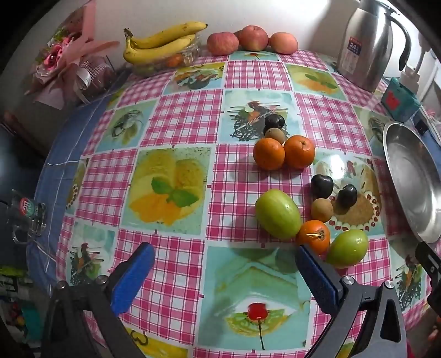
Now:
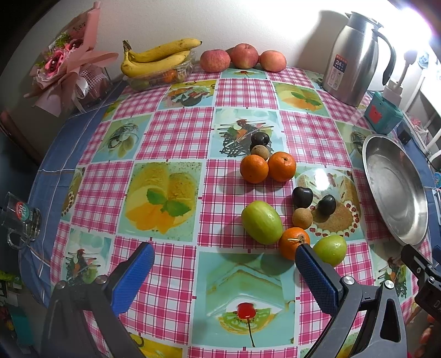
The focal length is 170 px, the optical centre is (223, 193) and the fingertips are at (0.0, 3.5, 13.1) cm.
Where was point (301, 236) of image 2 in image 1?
[321, 231]
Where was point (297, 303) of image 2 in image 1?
[313, 304]
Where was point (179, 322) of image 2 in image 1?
[185, 322]
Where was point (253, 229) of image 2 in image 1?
[268, 221]
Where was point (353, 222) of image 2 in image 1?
[373, 216]
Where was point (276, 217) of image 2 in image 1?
[293, 209]
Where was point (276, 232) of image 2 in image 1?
[293, 225]
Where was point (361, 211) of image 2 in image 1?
[381, 203]
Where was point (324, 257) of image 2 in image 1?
[345, 254]
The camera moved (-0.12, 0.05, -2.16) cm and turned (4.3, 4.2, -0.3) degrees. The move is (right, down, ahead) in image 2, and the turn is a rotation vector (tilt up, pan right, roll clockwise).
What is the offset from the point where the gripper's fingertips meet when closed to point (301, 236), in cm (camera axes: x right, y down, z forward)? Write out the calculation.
In image 1: (321, 231)
Lens distortion: too large to triangulate
Depth: about 16.3 cm
Right of the camera: about 8.3 cm
Down from the camera: about 4.6 cm
Offset = (right, down, depth) - fingertips = (8.3, 4.6, 16.3) - (0.0, 3.5, 13.1) = (8.3, 1.1, 3.2) cm
Would the fingertips close on that exact spot? no
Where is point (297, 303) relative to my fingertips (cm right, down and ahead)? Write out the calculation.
In image 1: (313, 304)
Lens distortion: too large to triangulate
Depth: about 15.1 cm
Right of the camera: about 8.5 cm
Down from the camera: about 12.6 cm
Offset = (right, down, depth) - fingertips = (8.5, 12.6, 15.1) - (0.0, 3.5, 13.1) = (8.5, 9.1, 2.0) cm
Would the fingertips close on that exact spot? no
